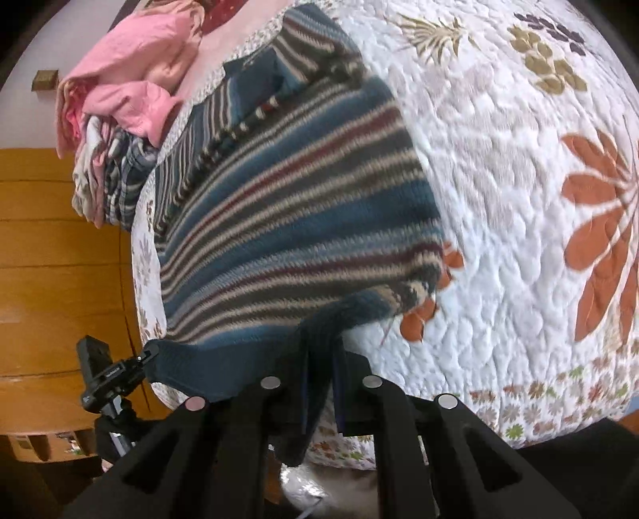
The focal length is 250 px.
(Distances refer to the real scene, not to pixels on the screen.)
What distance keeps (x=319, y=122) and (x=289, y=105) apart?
0.200ft

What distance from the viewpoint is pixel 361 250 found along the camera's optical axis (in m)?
0.18

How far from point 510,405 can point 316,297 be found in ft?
0.60

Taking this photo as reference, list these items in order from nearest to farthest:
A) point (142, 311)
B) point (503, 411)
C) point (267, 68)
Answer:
point (503, 411)
point (267, 68)
point (142, 311)

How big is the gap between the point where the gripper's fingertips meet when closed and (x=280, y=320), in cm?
11.5

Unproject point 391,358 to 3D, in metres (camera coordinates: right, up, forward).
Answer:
(0.056, -0.067, 0.176)

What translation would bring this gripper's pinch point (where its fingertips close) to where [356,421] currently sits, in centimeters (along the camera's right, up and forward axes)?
(1.0, -1.0, -6.4)

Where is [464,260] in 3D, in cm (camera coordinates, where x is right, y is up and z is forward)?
(9.7, 0.8, 14.4)

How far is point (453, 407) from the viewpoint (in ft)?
0.20

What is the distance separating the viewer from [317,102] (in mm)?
205

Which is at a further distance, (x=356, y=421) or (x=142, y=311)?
(x=142, y=311)

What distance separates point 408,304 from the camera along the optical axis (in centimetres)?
15.3

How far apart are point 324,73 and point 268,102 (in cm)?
7.8

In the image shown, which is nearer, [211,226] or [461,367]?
[461,367]

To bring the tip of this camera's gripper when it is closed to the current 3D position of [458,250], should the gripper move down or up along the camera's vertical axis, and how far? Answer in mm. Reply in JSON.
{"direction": "up", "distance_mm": 51}

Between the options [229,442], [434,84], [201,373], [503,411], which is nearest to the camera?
[229,442]

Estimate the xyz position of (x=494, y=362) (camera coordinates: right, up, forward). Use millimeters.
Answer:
(118, -61, 126)

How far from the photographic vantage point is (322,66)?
0.605 feet

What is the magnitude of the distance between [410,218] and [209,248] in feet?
0.86

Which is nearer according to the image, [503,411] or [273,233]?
[503,411]

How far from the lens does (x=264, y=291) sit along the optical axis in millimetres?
251

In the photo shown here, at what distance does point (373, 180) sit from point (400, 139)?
0.04m

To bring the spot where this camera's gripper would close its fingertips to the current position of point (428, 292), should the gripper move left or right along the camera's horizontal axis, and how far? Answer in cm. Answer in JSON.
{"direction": "right", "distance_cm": 7.4}

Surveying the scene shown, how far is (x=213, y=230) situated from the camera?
1.001 feet

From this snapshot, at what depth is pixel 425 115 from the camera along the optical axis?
0.15m

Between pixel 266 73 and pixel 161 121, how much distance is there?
0.45 m

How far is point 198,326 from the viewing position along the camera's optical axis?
13.43 inches
